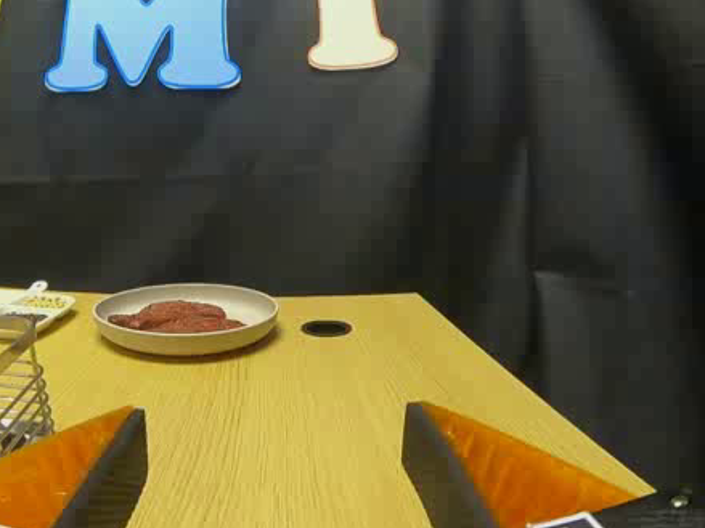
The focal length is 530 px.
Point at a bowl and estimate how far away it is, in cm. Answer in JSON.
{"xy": [249, 305], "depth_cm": 57.4}
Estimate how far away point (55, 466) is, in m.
0.105
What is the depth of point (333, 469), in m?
0.244
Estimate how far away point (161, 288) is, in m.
0.622
